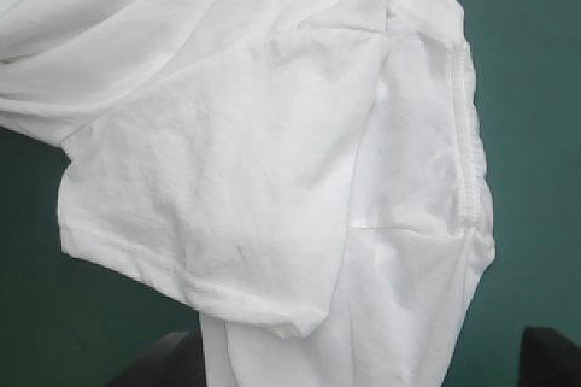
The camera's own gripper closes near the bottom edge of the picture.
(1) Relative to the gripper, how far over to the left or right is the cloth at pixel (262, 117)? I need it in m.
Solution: Left 0.054 metres.
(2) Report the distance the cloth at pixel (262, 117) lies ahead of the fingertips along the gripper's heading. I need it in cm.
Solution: 25.0 centimetres.
